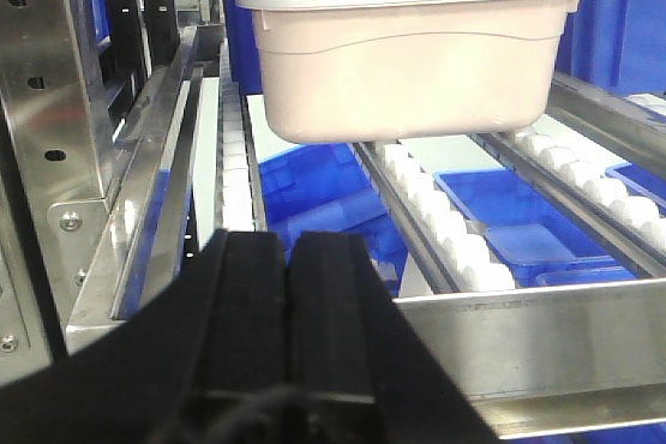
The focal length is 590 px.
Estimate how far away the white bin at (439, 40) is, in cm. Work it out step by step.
True span ≈ 27.9 cm
Edges: (258, 55), (562, 31)
Span in pixels = √((562 - 258)² + (55 - 31)²) = 305 px
Depth = focal length · true span / span in pixels = 590 · 27.9 / 305 = 54.0 cm
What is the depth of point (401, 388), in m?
0.07
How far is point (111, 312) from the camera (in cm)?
29.7
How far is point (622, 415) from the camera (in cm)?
31.7
